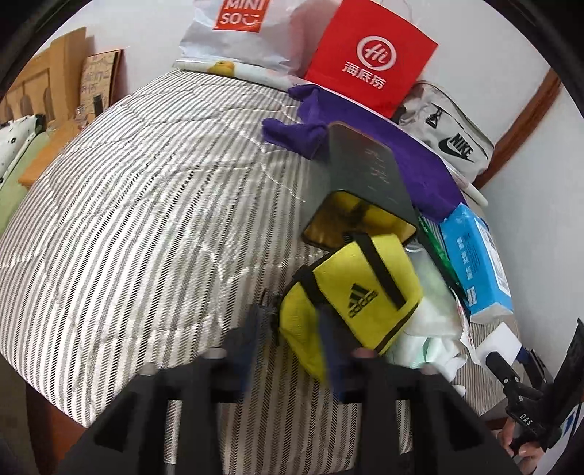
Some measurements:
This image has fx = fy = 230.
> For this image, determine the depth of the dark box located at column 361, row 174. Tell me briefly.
The depth is 14.8 centimetres.
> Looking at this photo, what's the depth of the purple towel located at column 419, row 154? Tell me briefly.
Somewhere near 38.5 centimetres.
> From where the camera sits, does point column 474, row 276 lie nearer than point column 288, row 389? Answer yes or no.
no
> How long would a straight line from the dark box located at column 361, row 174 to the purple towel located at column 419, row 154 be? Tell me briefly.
Roughly 36.3 centimetres.
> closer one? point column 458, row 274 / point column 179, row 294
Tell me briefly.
Point column 179, row 294 is nearer the lens.
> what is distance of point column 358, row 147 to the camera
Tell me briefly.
Point column 358, row 147 sits about 17.4 centimetres away.
